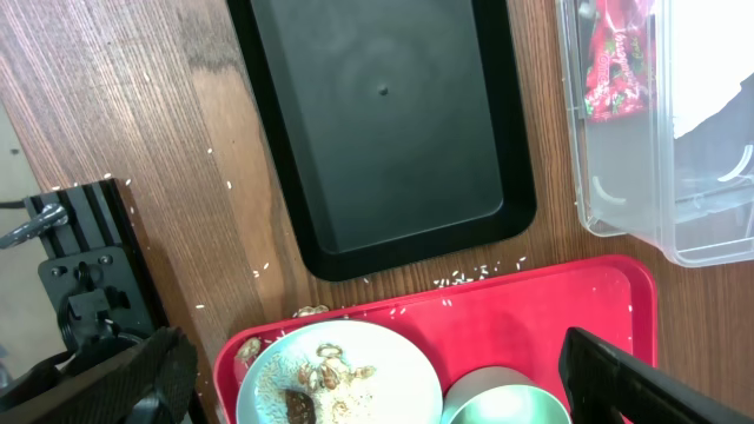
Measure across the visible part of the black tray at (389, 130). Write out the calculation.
True span ≈ 20.7 cm
Opposite edges: (268, 144), (516, 82)
Span in the image = √((516 - 268)² + (144 - 82)²) = 256 px
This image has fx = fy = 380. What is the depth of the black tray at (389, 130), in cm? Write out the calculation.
Depth = focal length · true span / span in the image = 380 · 20.7 / 256 = 30.7 cm
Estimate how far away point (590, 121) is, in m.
0.326
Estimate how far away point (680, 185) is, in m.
0.348
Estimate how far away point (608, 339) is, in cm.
37.7
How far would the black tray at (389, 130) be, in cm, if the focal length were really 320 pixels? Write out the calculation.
Depth = focal length · true span / span in the image = 320 · 20.7 / 256 = 25.9 cm
